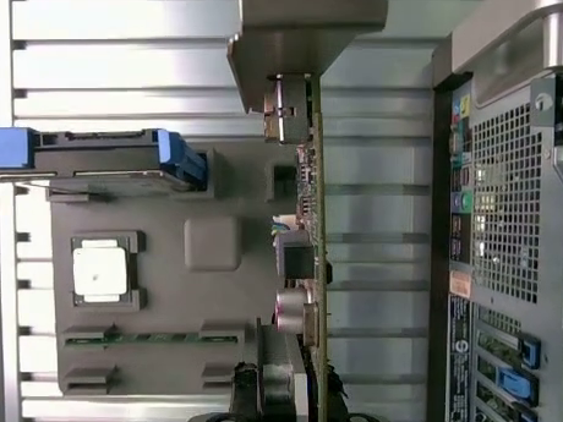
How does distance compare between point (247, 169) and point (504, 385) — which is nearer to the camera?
point (504, 385)

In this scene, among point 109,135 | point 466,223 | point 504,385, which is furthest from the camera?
point 466,223

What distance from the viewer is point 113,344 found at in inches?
14.20

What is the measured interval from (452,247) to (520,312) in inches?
4.26

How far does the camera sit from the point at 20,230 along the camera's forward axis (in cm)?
39.7

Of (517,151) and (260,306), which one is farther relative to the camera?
(260,306)

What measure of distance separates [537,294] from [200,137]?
0.885ft

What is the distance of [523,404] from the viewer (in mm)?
265

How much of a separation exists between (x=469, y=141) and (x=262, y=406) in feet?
0.964

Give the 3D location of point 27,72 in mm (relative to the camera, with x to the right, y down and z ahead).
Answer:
(-213, -116, 401)

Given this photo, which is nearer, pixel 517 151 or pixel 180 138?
pixel 180 138

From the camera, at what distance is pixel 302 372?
4.54 inches

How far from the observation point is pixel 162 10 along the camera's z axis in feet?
1.317

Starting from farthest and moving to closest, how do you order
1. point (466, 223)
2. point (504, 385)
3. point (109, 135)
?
1. point (466, 223)
2. point (504, 385)
3. point (109, 135)

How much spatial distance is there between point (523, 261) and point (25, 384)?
395 mm

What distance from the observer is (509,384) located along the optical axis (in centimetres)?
27.1

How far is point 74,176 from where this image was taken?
244 millimetres

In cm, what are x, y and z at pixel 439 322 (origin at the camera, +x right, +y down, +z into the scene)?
(12.7, 8.9, 38.5)

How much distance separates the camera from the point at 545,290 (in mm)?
251

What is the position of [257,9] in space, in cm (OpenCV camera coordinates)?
(-0.4, -3.6, 8.9)

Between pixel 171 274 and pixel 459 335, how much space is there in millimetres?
237

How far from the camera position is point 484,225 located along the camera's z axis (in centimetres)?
32.6

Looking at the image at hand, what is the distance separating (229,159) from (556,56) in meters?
0.235
